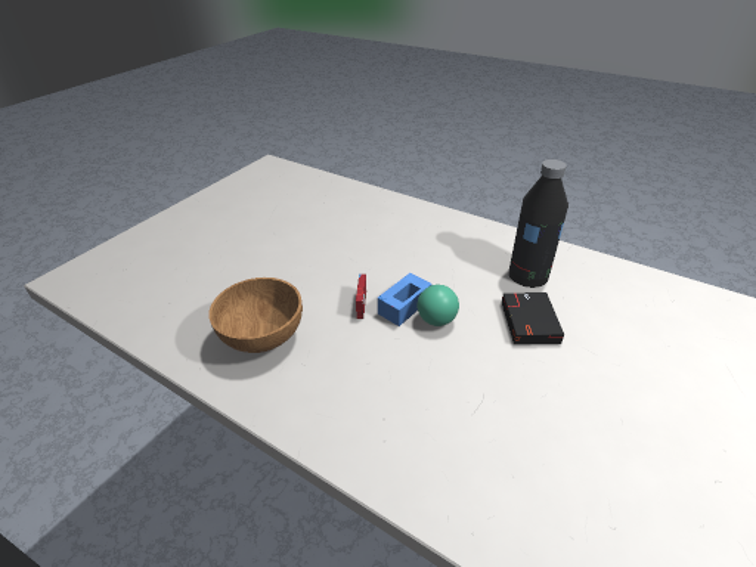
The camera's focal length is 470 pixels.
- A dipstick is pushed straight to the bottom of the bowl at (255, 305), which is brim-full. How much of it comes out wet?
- ~54 mm.
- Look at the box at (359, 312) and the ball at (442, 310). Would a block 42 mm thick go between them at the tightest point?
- Yes.
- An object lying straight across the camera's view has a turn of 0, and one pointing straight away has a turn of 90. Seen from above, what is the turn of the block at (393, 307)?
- ~49 degrees.
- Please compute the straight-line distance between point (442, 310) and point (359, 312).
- ~117 mm.
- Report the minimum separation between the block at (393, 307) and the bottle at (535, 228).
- ~135 mm.
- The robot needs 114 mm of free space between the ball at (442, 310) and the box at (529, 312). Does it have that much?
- No.
